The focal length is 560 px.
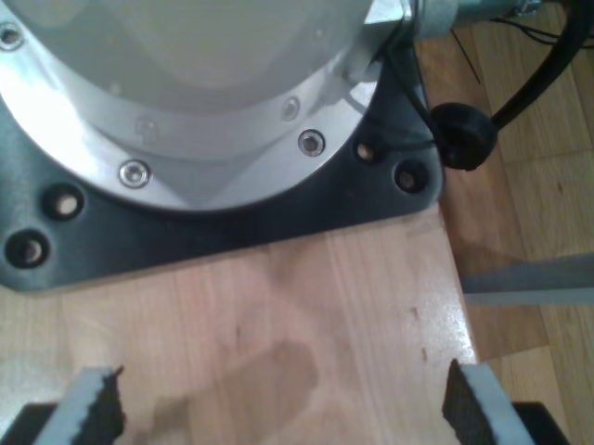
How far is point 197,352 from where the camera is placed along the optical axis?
181 mm

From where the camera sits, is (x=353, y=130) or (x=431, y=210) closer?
(x=353, y=130)

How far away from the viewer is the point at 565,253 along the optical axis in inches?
42.51

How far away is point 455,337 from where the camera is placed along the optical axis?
19.6cm

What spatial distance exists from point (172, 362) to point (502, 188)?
993 millimetres

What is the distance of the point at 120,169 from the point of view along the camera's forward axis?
152mm

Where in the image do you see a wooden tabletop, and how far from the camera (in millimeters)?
(306,316), 188 millimeters

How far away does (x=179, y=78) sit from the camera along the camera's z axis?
0.084 meters

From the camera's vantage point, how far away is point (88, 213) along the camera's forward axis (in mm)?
161

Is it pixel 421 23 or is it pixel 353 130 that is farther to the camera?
pixel 353 130

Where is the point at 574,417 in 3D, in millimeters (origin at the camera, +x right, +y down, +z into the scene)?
(491, 340, 1015)

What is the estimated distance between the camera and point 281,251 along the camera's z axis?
0.190m

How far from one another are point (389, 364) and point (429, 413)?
21mm

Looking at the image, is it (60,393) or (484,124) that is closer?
(60,393)

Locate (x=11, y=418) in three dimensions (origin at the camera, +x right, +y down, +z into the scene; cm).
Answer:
(-8.5, 5.7, 16.9)

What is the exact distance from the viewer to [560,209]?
3.565ft

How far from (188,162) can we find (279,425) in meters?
0.097
